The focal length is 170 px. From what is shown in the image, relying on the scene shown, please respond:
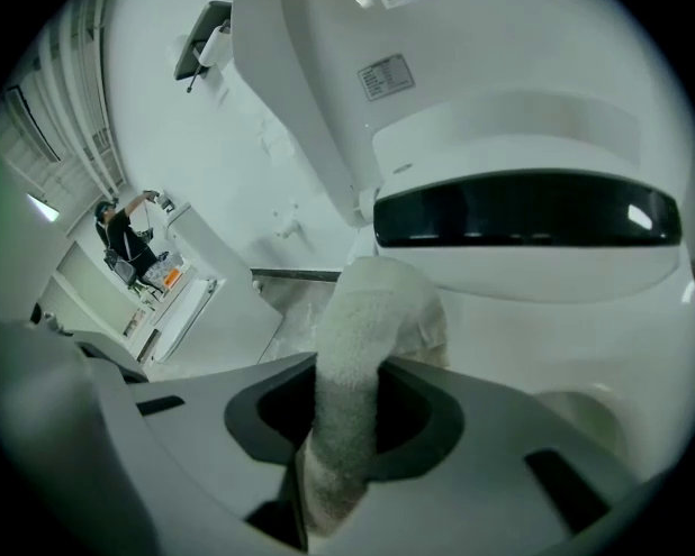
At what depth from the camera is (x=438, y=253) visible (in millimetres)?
107

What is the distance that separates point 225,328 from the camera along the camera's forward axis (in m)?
0.64

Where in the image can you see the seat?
(536, 335)

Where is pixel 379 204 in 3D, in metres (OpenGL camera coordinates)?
(0.026, 0.060, -0.131)

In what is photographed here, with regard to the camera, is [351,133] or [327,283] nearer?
[351,133]

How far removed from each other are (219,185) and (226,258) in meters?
0.39

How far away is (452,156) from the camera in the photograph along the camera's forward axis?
0.11m

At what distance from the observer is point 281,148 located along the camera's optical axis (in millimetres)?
361

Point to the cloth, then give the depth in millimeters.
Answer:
[372, 315], 84 millimeters

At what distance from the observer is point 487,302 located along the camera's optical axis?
94 mm

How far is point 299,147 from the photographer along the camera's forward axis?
12.9cm

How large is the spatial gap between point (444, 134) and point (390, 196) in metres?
0.09

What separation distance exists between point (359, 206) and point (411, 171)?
6.3 centimetres

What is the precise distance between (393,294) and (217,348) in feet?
2.81

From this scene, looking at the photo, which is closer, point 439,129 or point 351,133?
point 439,129

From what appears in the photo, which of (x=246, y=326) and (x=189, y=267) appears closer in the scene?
(x=246, y=326)

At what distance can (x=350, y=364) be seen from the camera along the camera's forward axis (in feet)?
0.25

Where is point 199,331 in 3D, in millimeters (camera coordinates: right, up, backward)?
(-598, -223, -544)

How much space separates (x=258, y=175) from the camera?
526mm
